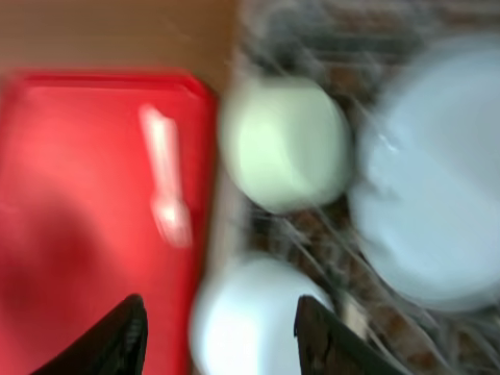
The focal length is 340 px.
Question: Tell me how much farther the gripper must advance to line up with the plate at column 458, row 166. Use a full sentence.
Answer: The gripper's remaining advance to be level with the plate at column 458, row 166 is 16.0 cm.

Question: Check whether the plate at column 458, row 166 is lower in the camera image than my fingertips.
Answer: No.

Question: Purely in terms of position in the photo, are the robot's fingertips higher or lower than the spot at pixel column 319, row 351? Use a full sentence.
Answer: The robot's fingertips are higher in the photo.

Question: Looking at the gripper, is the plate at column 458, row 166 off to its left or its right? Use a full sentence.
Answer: To center on the plate at column 458, row 166, the arm must translate right.

